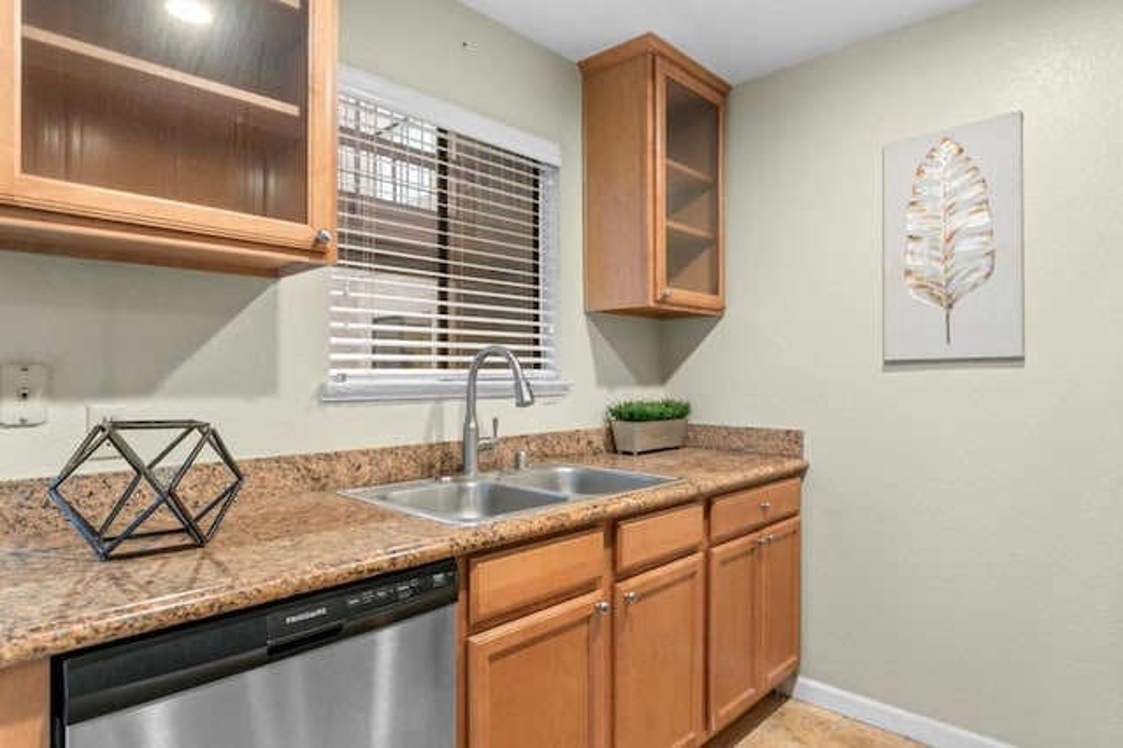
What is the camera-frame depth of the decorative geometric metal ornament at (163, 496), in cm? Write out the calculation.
Opposite edges: (48, 486), (242, 486)
Physical span parallel to the image plane ≈ 36.7 cm
Span in the image = 242 − 48 = 194 px
Focal length ≈ 660 px
Depth = focal length × physical span ÷ span in the image = 660 × 36.7 ÷ 194 = 124.9 cm
